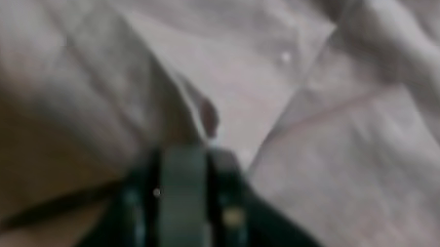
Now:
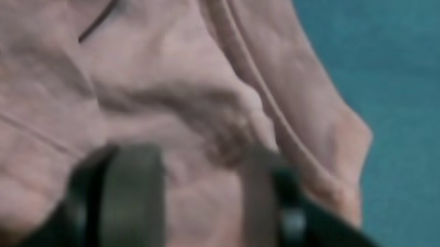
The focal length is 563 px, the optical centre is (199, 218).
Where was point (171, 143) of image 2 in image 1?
out of view
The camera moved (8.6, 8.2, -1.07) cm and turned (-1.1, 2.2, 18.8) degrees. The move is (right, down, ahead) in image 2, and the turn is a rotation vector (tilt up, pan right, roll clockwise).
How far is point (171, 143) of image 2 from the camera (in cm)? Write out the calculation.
Match in image 1: out of view, so can't triangulate
Depth by eye ≈ 20.4 cm
